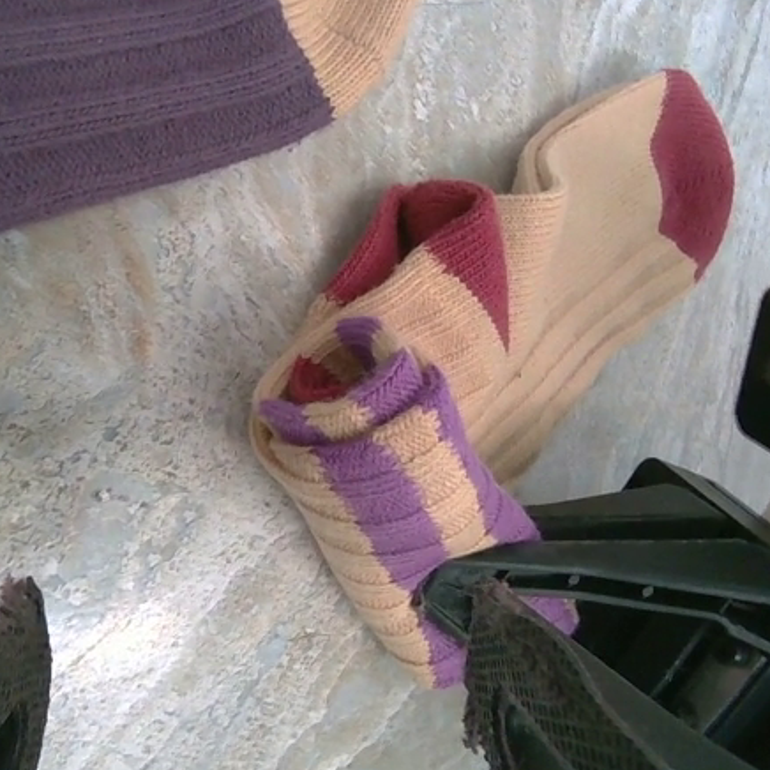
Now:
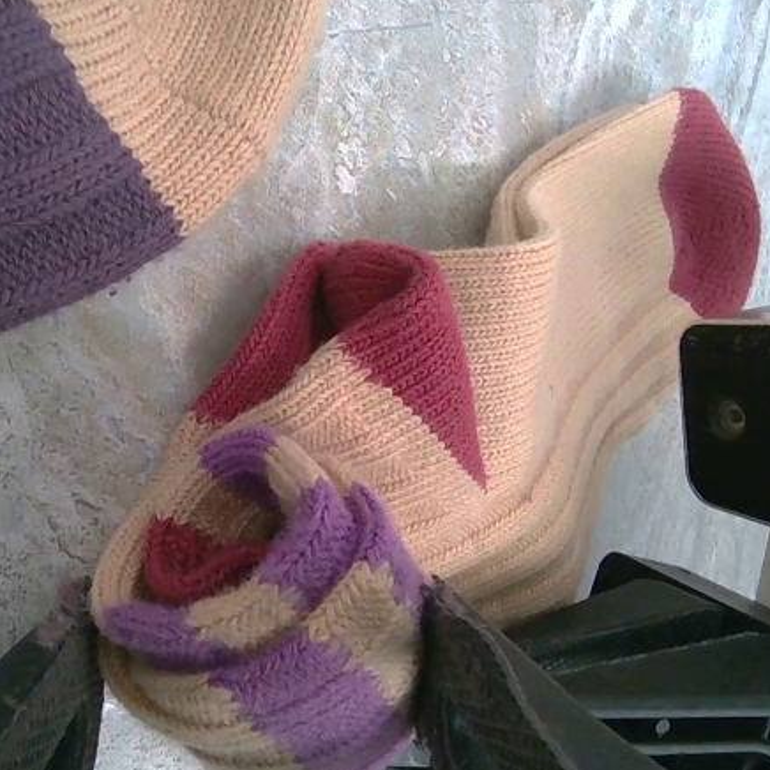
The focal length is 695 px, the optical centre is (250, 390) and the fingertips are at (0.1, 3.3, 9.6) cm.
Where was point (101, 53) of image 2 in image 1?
[295, 0]
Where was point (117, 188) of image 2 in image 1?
[301, 81]
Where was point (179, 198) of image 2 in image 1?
[333, 93]
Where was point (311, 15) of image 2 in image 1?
out of view
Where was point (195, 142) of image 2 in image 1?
[344, 59]
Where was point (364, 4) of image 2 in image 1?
out of view
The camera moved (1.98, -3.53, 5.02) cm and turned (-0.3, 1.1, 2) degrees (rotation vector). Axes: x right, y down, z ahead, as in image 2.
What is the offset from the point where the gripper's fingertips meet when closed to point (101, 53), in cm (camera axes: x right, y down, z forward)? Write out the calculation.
Same point in image 1: (295, 0)
Lens distortion: small
With the camera's turn undone = (295, 0) rotated by (0.3, -1.1, -2) degrees = (268, -6)
Disparity in x = 268 - 101 = 167 px
Pixels from centre = 268 - 250 = 18 px
Depth = (focal length × move right - pixels from centre × move ahead) / disparity = (695 × 1.98 - 18 × 5.02) / 167 = (1376.1 - 90.36) / 167 = 1285.74 / 167 = 7.7 cm
Right of the camera = (x - centre x) × depth / focal length = (101 - 250) × 7.7 / 695 = -1.7 cm
Down from the camera = (y - centre y) × depth / focal length = (53 - 390) × 7.7 / 695 = -3.7 cm
Offset = (right, down, depth) - fingertips = (-1.7, -3.7, 7.7) - (0.1, 3.3, 9.6) = (-1.8, -7.0, -1.9) cm
Between the fingers? no
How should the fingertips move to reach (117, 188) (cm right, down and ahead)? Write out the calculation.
Same point in image 1: (301, 81)
Lens distortion: small
With the camera's turn undone = (301, 81) rotated by (0.3, -1.1, -2) degrees = (277, 76)
Disparity in x = 277 - 117 = 160 px
Pixels from centre = 277 - 250 = 27 px
Depth = (focal length × move right - pixels from centre × move ahead) / disparity = (695 × 1.98 - 27 × 5.02) / 160 = (1376.1 - 135.54) / 160 = 1240.56 / 160 = 7.8 cm
Right of the camera = (x - centre x) × depth / focal length = (117 - 250) × 7.8 / 695 = -1.5 cm
Down from the camera = (y - centre y) × depth / focal length = (188 - 390) × 7.8 / 695 = -2.3 cm
Offset = (right, down, depth) - fingertips = (-1.5, -2.3, 7.8) - (0.1, 3.3, 9.6) = (-1.6, -5.6, -1.8) cm
Between the fingers? no
